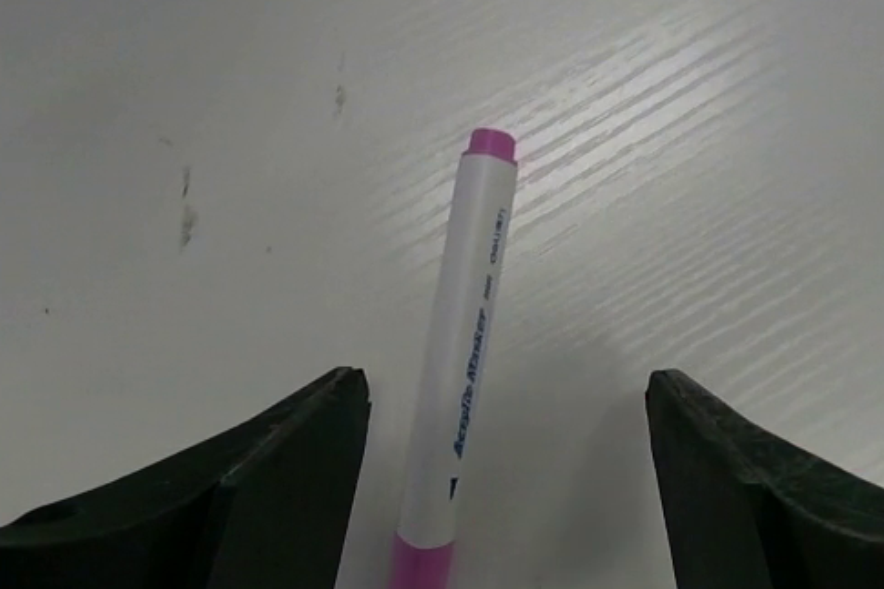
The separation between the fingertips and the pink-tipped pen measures 1.3cm.
